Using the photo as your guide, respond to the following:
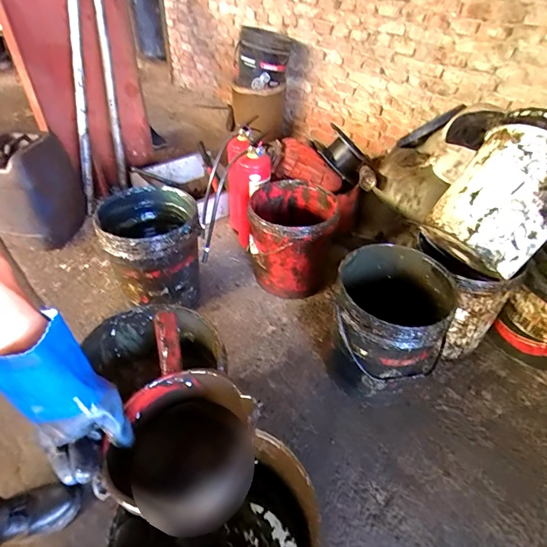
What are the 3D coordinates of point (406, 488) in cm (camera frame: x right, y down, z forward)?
(33.9, 54.7, 97.2)

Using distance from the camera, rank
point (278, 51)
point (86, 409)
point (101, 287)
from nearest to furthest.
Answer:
point (86, 409)
point (101, 287)
point (278, 51)

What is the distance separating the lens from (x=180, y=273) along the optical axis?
1.23 metres

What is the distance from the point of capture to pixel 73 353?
0.41 meters

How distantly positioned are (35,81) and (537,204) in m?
1.88

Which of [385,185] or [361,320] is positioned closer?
[361,320]

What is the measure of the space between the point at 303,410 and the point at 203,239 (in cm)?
87.2

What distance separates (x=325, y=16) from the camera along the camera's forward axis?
2140 millimetres

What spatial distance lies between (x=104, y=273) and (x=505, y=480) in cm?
152.5

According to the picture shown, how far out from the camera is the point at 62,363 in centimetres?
40.3

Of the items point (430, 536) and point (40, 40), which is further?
point (40, 40)

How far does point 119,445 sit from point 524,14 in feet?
6.29

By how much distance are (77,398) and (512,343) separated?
4.248 ft

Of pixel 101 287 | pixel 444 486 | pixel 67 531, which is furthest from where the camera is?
pixel 101 287

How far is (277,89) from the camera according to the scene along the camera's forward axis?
226.9cm

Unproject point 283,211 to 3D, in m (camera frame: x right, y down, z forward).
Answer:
(0.040, -0.249, 1.532)

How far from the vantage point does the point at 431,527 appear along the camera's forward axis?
902mm

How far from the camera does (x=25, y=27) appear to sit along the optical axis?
59.95 inches

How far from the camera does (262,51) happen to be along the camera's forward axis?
2195 millimetres

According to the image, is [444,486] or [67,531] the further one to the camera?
[444,486]

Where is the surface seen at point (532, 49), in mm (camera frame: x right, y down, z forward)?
(1016, -879, 1494)

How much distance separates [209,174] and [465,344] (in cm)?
150.9

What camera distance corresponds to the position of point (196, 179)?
2.09m
